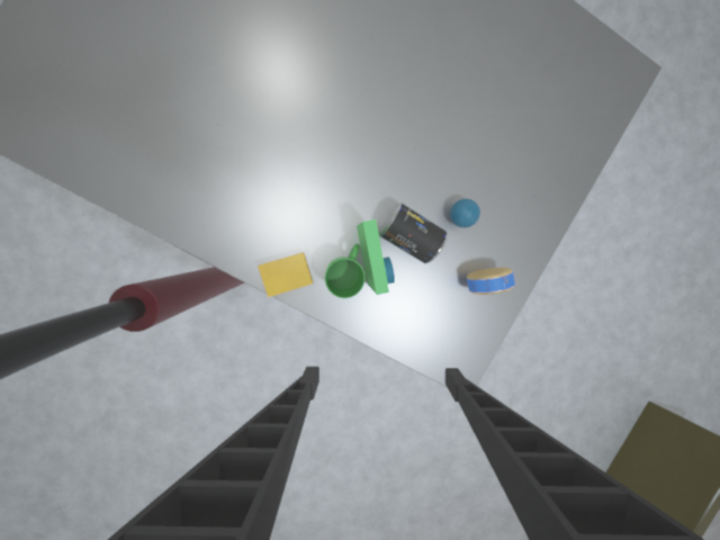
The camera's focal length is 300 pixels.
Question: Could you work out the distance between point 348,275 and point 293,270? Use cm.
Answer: around 10.9 cm

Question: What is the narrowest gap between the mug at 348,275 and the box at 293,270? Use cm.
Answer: around 2.6 cm

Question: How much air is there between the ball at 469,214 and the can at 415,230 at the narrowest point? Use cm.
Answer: around 2.7 cm

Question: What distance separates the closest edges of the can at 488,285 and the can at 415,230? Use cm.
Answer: around 8.5 cm

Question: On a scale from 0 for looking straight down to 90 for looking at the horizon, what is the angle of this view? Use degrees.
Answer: around 8°

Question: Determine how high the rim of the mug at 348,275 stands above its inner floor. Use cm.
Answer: around 8.2 cm

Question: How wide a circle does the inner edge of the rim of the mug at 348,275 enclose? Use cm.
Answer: around 6.7 cm

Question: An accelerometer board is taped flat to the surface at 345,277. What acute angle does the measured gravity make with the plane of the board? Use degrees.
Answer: around 90°

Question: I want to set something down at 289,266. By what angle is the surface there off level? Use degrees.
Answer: around 0°

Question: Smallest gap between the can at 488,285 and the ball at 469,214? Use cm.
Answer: around 9.3 cm

